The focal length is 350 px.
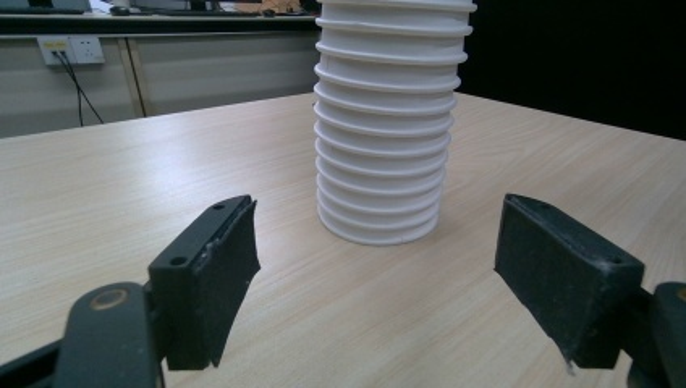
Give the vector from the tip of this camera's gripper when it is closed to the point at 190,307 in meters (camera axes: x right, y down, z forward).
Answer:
(-0.039, 0.014, -0.047)

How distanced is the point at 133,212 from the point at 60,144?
194mm

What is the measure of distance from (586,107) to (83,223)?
82.9 cm

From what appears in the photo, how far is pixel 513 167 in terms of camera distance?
34.1cm

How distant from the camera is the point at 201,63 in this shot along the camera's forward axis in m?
1.48

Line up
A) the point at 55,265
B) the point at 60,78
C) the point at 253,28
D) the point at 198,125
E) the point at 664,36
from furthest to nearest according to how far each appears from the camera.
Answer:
the point at 253,28, the point at 60,78, the point at 664,36, the point at 198,125, the point at 55,265

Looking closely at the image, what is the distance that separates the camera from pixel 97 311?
0.06 meters

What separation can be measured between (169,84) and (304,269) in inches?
58.76

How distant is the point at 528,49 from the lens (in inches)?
28.91

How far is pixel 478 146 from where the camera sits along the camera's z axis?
392mm

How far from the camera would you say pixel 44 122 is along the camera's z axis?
1.23m

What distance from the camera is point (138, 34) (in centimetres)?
129.2

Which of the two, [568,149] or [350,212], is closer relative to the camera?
[350,212]

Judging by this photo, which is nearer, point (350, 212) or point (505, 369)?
point (505, 369)

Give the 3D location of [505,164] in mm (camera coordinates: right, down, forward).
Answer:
(161, -30, 346)

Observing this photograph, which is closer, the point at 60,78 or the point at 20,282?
the point at 20,282

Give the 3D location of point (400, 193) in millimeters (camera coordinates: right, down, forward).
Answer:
(34, -1, 207)

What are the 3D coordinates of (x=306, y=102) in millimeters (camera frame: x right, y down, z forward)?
(-57, -143, 549)

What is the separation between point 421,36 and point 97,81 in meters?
1.49

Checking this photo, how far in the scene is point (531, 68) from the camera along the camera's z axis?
742 mm

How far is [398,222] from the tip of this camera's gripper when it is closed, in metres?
0.11

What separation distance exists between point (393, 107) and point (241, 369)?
0.14m

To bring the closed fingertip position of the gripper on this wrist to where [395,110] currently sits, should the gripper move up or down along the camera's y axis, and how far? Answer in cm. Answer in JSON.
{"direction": "up", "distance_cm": 5.1}

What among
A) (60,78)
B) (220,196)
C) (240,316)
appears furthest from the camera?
(60,78)

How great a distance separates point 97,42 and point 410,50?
57.37 inches

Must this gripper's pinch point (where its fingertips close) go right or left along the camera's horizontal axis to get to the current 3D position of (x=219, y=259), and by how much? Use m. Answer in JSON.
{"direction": "left", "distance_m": 0.036}

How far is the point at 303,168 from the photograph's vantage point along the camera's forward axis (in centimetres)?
32.7
